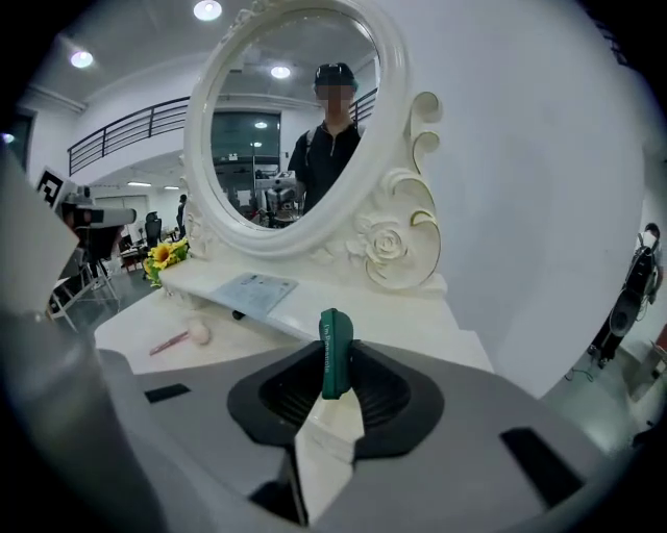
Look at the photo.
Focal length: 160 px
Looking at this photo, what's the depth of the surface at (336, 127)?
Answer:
Depth: 654 mm.
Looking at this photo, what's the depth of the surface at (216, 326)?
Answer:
Depth: 296 mm.
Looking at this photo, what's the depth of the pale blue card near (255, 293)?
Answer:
Depth: 262 mm.
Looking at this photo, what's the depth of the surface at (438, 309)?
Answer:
Depth: 231 mm.
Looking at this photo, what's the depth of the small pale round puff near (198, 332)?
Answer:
Depth: 241 mm.
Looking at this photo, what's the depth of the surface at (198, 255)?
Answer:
Depth: 398 mm.
